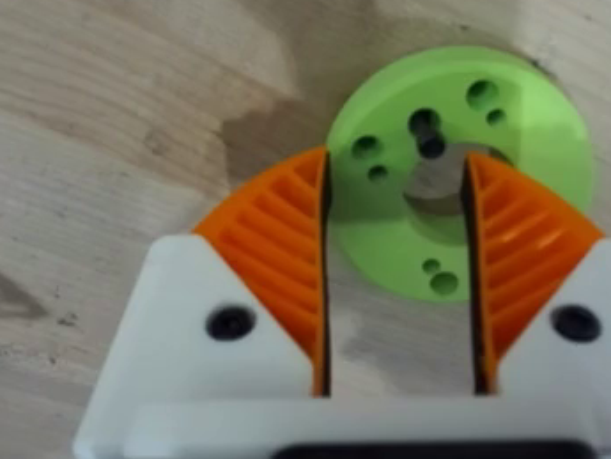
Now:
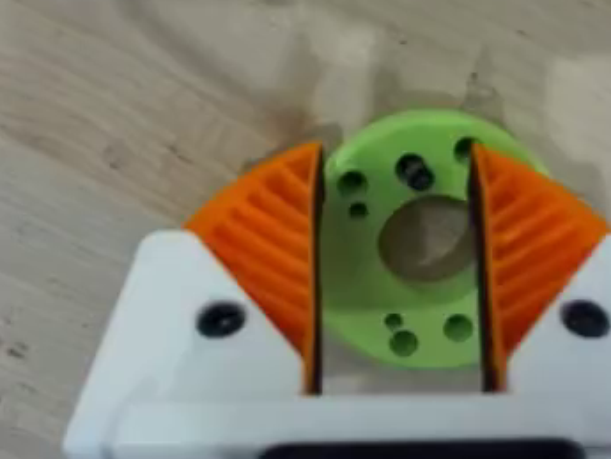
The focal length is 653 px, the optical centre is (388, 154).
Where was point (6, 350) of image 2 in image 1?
[56, 319]
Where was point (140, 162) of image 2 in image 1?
[184, 148]
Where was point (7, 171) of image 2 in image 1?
[41, 158]
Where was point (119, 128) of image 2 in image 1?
[160, 115]
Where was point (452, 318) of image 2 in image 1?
hidden
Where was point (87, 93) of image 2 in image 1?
[122, 79]
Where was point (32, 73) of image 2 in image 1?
[59, 59]
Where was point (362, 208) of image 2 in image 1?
moved
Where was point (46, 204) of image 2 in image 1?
[86, 189]
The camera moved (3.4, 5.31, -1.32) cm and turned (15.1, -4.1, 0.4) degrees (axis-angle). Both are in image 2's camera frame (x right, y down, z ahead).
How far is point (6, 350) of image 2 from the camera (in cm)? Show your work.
Match in image 1: (56, 319)
Lens distortion: small
Without the rotation = (56, 319) rotated by (-15.1, 4.1, -0.4) degrees = (83, 513)
Parallax in y = 513 - 350 = 163 px
Pixels from centre = 513 - 154 = 359 px
Depth = (focal length · move down - pixels from centre · move ahead) / parallax = (653 · 5.31 - 359 · (-1.32)) / 163 = (3467.43 - (-473.88)) / 163 = 3941.31 / 163 = 24.2 cm
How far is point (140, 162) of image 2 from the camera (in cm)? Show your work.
Match in image 1: (184, 148)
Lens distortion: small
Without the rotation = (184, 148) rotated by (-15.1, 4.1, -0.4) degrees = (229, 324)
Parallax in y = 324 - 162 = 162 px
Pixels from centre = 324 - 154 = 170 px
Depth = (focal length · move down - pixels from centre · move ahead) / parallax = (653 · 5.31 - 170 · (-1.32)) / 162 = (3467.43 - (-224.4)) / 162 = 3691.83 / 162 = 22.8 cm
